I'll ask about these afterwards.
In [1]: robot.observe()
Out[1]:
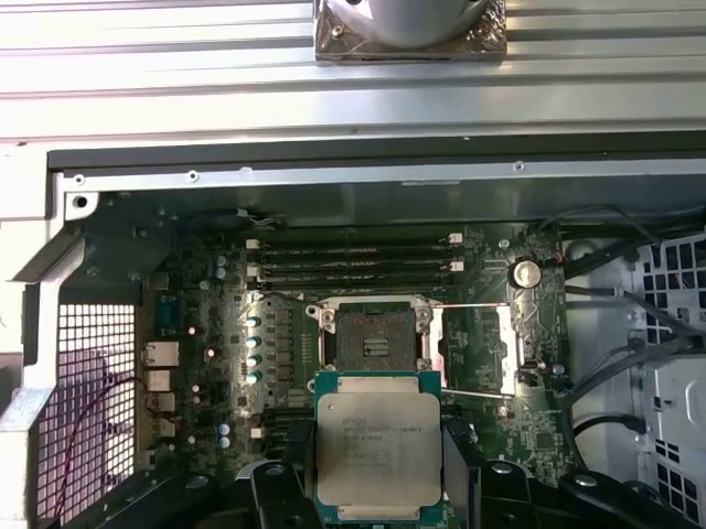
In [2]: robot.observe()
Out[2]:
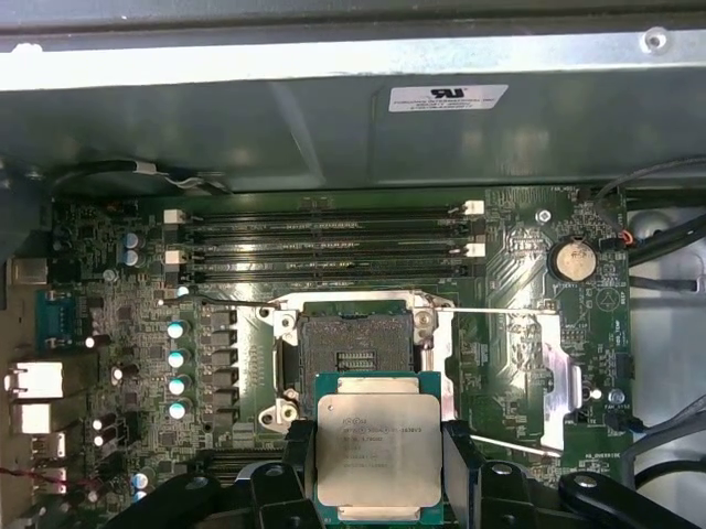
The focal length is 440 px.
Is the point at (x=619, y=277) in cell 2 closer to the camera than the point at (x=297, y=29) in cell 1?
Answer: yes
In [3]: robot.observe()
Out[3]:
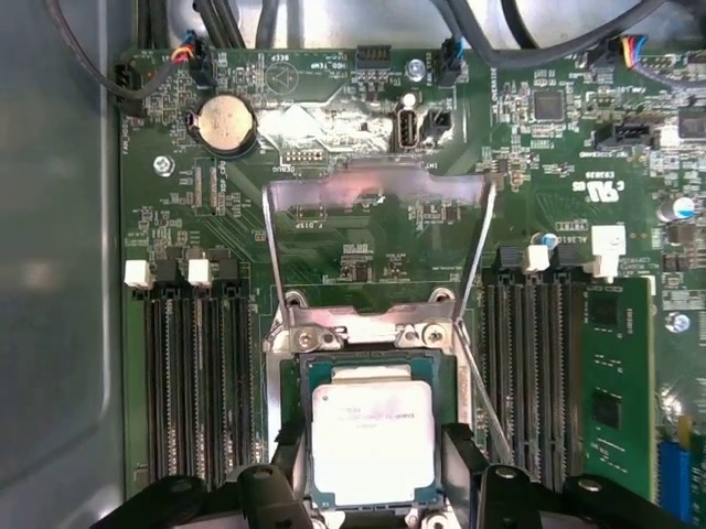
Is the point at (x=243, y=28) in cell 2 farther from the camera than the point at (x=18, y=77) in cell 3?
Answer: no
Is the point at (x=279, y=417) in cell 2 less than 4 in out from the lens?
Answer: no
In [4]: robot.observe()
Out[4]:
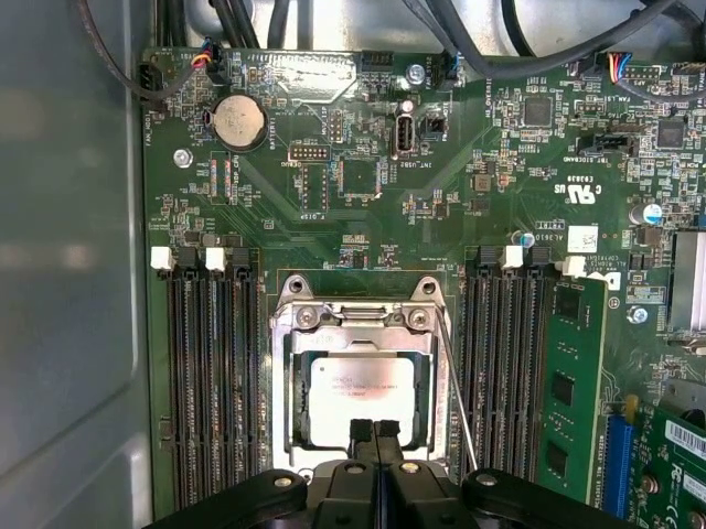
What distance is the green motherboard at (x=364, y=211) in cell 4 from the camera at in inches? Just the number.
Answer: 7.2
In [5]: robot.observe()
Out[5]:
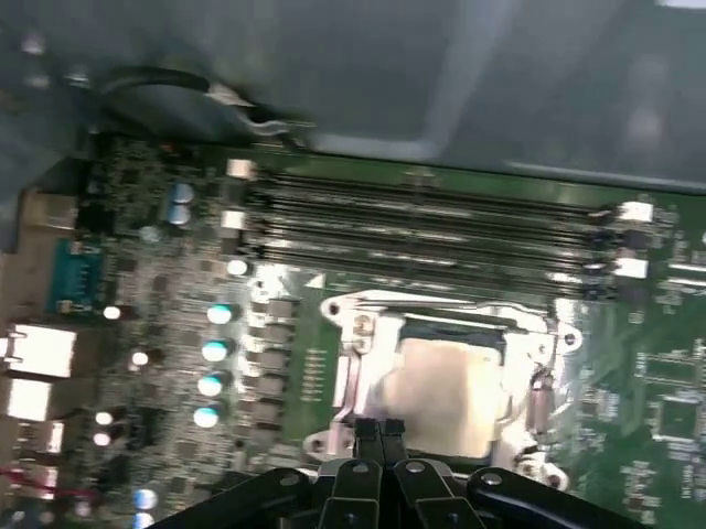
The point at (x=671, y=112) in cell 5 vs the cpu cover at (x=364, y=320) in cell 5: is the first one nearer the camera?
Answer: yes
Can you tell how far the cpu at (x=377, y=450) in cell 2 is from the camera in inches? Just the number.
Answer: 5.9
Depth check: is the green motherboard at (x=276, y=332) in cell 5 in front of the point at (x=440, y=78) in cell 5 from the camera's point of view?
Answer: no
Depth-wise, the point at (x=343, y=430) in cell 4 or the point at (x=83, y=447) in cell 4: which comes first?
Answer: point at (x=83, y=447) in cell 4
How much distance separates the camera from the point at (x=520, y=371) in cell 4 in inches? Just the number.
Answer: 7.4
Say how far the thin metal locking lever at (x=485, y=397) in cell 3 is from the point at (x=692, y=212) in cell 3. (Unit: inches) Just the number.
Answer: 4.1
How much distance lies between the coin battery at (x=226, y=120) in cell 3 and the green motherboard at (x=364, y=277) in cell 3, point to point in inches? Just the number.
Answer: 3.0
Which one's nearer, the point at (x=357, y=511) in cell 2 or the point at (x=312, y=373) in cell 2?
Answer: point at (x=357, y=511) in cell 2
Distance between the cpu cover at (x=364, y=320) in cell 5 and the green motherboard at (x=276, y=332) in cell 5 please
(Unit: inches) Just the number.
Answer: 1.4
